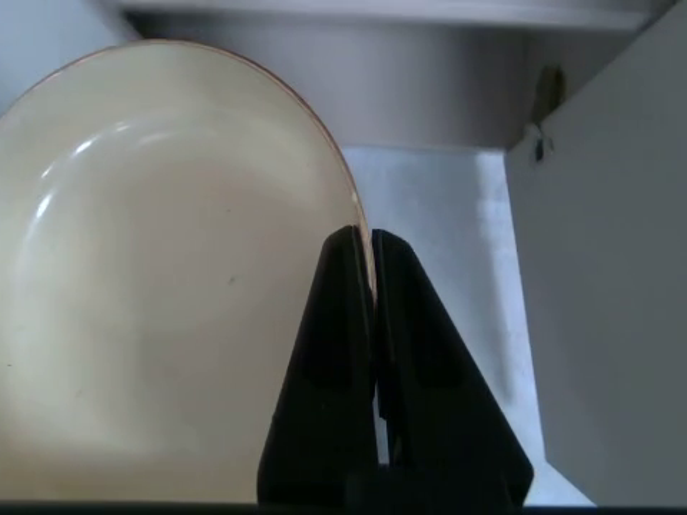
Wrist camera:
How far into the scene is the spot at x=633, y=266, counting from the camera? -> 341 millimeters
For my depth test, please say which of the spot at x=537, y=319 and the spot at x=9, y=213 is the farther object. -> the spot at x=537, y=319
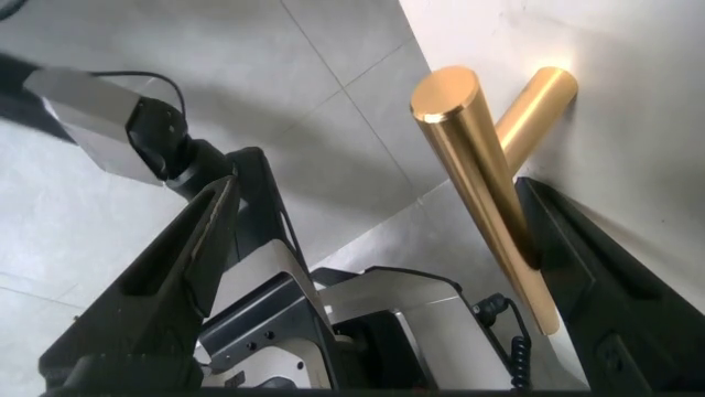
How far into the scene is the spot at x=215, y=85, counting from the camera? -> 590 millimeters
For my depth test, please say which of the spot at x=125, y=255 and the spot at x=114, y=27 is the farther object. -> the spot at x=125, y=255
